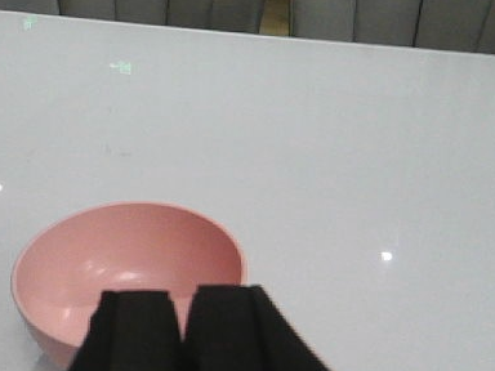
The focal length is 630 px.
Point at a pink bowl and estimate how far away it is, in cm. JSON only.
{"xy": [166, 247], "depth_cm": 42.8}
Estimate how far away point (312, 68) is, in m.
0.800
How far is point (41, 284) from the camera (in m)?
0.386
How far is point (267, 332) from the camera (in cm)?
10.3
